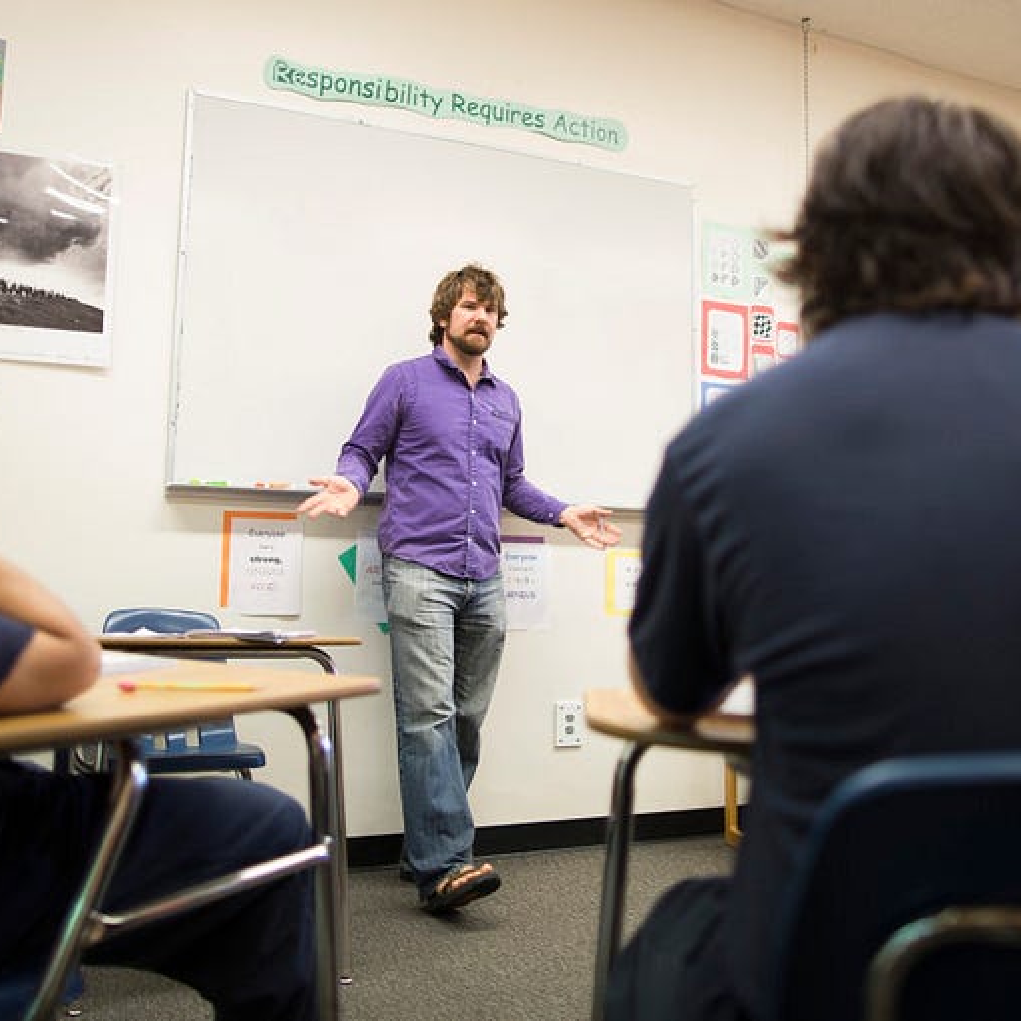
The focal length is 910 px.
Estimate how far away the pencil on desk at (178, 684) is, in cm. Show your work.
Endpoints: (119, 685), (252, 685)
Real size ≈ 14.9 cm
Size in pixels = 252 − 119 = 133 px
Distance from the camera = focal length × real size ÷ size in pixels = 910 × 14.9 ÷ 133 = 101.9 cm
